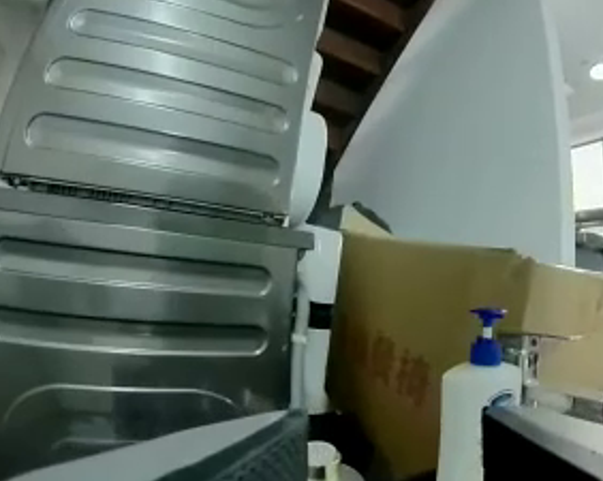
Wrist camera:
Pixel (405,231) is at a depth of 149.0 centimeters.
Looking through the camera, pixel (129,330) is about 44.8 centimeters away.
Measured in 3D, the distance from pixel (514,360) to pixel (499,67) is 124.6 centimeters.
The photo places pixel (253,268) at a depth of 51.7 centimeters.
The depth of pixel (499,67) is 104.6 centimeters.
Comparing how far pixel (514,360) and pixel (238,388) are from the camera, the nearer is pixel (514,360).
